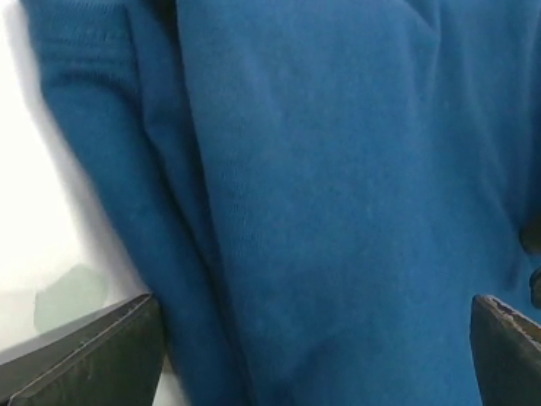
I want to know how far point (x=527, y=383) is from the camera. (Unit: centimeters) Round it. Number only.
10
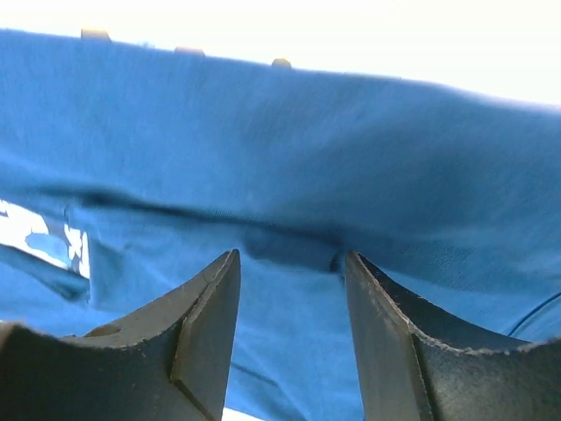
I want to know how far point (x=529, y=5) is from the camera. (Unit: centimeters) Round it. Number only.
10
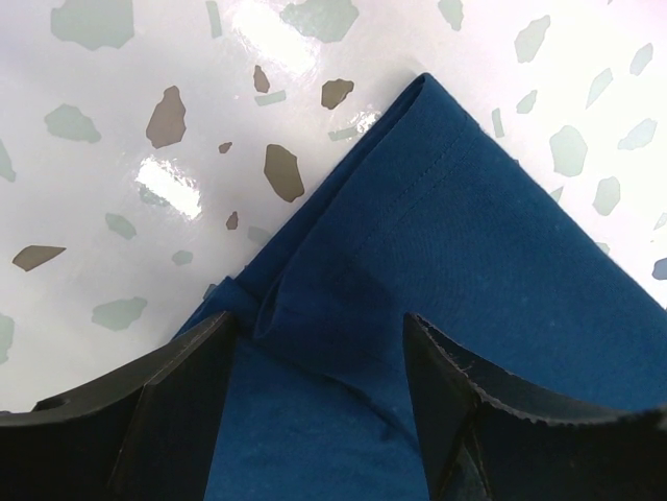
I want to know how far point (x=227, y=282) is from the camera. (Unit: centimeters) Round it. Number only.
15
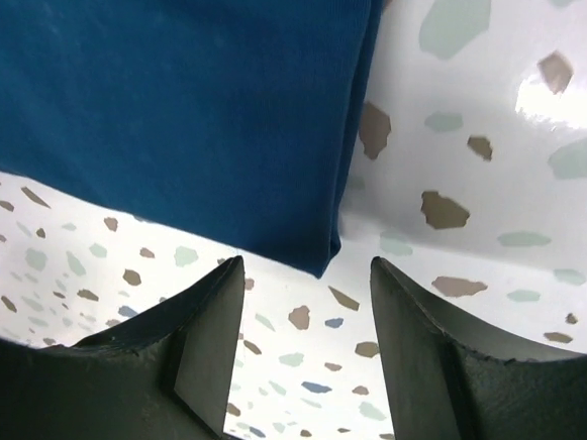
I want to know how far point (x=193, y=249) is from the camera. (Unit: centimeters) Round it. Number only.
21
